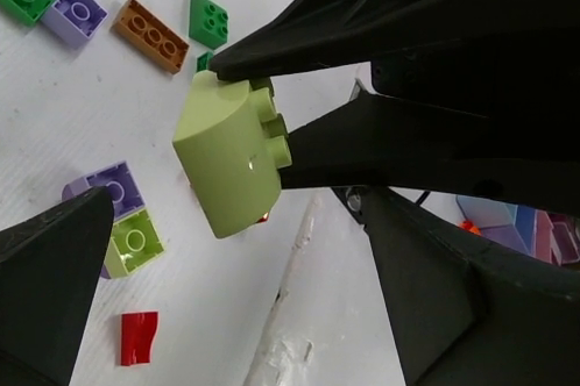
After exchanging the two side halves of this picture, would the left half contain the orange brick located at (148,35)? No
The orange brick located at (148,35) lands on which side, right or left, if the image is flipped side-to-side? Right
